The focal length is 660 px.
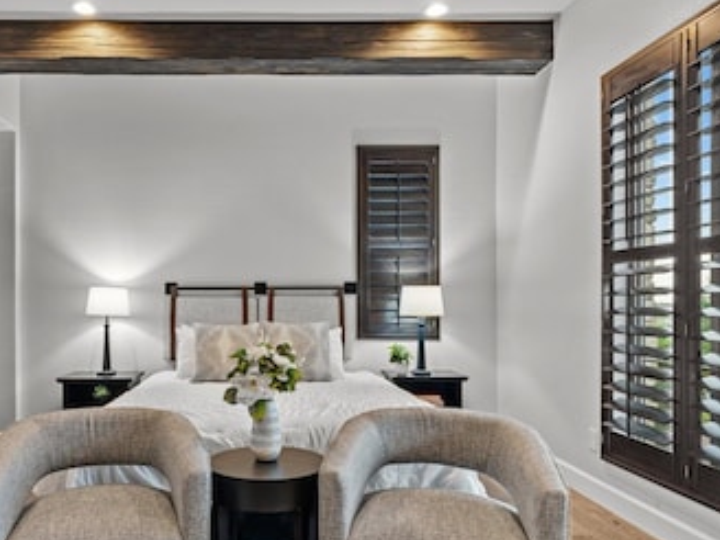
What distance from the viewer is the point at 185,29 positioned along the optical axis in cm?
442

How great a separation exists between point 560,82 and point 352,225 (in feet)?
5.57

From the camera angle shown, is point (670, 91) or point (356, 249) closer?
point (670, 91)

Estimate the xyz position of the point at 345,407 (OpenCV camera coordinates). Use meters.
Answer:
(-0.08, 0.65, 3.11)

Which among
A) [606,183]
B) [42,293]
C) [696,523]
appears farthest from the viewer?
[42,293]

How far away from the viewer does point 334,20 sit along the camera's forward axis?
4.56 meters

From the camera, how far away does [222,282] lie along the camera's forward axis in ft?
16.4

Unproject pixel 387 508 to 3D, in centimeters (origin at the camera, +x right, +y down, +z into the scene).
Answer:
(9, 82, 226)

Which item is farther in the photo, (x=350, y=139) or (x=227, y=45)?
(x=350, y=139)

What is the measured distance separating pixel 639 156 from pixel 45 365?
4188mm

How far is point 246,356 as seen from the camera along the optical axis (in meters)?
2.52

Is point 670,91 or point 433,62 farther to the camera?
point 433,62

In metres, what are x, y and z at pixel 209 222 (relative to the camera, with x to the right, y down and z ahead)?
(-1.17, -0.36, 5.03)

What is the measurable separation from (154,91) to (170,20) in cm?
77

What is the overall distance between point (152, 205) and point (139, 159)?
37 cm

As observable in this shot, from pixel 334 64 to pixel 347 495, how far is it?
3.28 meters

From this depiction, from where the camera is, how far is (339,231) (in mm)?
5215

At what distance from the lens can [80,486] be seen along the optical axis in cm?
247

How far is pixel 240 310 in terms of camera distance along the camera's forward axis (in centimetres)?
495

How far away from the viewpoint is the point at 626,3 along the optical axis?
398cm

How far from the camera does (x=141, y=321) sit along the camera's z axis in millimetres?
4899

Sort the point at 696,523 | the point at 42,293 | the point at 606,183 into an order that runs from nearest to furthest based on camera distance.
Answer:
the point at 696,523
the point at 606,183
the point at 42,293

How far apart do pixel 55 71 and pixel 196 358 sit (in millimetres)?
2228
